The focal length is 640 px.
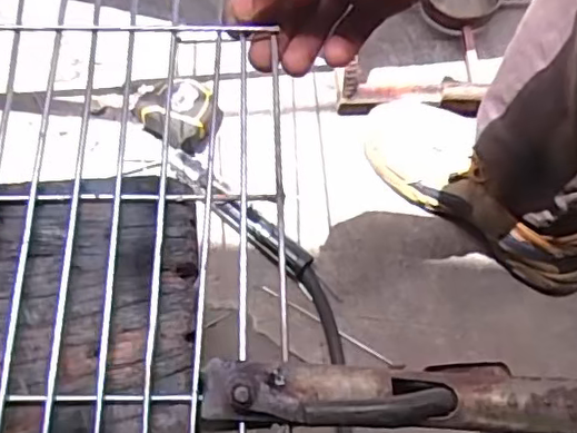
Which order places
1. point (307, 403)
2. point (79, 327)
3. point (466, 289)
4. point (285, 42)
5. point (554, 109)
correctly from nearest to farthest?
1. point (307, 403)
2. point (79, 327)
3. point (285, 42)
4. point (554, 109)
5. point (466, 289)

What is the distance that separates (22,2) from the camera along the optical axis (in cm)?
71.9

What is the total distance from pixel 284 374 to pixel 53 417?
9.8 cm

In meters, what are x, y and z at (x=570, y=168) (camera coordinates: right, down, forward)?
(0.231, -0.039, 0.548)

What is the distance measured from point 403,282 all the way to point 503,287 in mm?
107

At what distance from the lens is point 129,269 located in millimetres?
292

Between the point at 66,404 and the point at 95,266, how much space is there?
0.063 metres

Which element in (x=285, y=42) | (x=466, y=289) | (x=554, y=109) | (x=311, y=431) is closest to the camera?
(x=285, y=42)

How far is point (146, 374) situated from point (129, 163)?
51.7 cm

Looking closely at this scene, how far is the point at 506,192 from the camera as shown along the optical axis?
620 mm

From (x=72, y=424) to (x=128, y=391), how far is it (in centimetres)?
2.6

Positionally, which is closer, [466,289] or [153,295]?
[153,295]

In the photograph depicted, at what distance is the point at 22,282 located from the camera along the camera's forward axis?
28.5cm

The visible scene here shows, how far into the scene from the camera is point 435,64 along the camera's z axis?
0.822m

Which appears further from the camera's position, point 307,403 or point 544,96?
point 544,96

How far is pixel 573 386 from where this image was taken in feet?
0.887

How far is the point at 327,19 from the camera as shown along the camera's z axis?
374 mm

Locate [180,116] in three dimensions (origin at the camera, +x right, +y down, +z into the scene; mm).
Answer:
(-123, -113, 721)

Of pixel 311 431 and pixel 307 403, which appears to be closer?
pixel 307 403

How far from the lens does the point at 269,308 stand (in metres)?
0.688

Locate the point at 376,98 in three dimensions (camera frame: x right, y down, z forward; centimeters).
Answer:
(10.1, -13.7, 75.6)

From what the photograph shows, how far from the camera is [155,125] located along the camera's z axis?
29.35 inches

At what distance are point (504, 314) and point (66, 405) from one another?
0.545 meters
